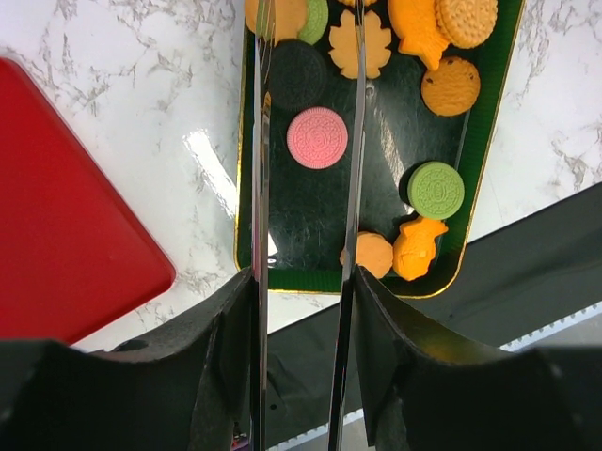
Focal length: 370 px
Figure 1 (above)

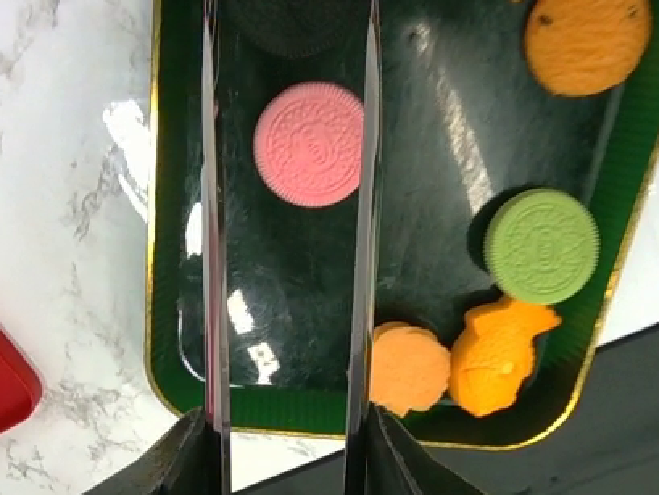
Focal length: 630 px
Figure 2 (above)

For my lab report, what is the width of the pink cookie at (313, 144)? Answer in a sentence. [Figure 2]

It's about 39 millimetres across.

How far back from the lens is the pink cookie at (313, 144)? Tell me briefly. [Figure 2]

About 232 millimetres from the camera.

